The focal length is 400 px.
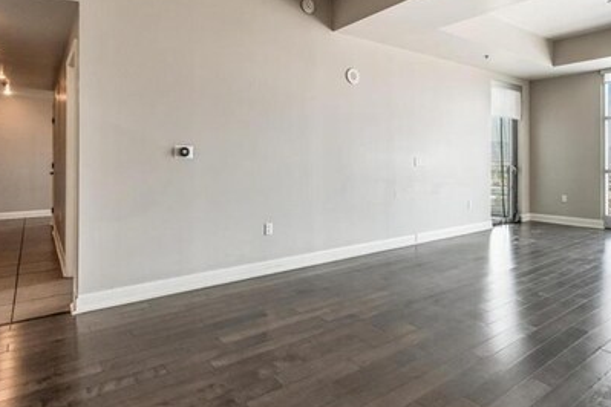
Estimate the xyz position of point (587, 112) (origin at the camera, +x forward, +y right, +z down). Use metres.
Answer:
(6.31, 5.11, -1.63)

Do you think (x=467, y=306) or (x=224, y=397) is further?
(x=467, y=306)

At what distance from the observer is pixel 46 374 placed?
2.69 meters

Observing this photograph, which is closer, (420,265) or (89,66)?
(89,66)

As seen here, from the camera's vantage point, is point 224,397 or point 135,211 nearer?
point 224,397

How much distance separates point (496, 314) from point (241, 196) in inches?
104

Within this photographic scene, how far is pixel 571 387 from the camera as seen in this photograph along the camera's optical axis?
205 cm

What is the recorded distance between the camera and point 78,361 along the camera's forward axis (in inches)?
111

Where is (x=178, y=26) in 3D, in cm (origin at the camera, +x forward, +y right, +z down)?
(373, -113, -164)

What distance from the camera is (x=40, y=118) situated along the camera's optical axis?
357 inches

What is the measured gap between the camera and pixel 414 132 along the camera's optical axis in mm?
5553

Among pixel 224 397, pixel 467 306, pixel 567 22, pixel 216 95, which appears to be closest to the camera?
pixel 224 397

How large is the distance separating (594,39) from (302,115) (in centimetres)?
487

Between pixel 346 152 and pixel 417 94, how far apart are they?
1.60m

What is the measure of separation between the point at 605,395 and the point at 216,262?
10.8 ft

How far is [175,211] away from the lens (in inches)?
155

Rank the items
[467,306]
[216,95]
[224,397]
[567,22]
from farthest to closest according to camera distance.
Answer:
[567,22] → [216,95] → [467,306] → [224,397]

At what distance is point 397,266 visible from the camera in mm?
4519

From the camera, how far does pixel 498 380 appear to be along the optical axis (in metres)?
2.18

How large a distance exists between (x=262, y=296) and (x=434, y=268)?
1914 mm

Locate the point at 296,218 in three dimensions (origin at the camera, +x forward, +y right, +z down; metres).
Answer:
(4.61, -0.06, 0.14)

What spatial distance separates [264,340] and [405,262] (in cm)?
231

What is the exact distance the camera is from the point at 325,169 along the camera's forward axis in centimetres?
476
